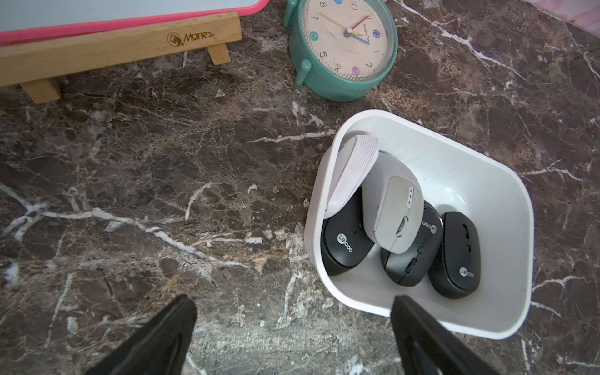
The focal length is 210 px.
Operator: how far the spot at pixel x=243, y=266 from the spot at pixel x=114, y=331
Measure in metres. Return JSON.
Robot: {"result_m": 0.115}
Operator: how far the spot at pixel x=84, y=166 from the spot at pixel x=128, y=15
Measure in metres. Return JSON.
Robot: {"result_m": 0.125}
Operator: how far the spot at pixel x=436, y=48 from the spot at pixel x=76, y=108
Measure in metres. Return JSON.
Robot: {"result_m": 0.445}
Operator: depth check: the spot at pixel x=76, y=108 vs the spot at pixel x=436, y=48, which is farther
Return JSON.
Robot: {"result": "spot at pixel x=436, y=48"}
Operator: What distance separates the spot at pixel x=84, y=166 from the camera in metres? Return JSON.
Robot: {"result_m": 0.188}
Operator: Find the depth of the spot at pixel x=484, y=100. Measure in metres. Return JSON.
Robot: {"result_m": 0.324}
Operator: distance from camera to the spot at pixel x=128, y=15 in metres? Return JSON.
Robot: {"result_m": 0.155}
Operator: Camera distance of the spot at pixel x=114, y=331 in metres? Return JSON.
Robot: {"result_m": 0.179}
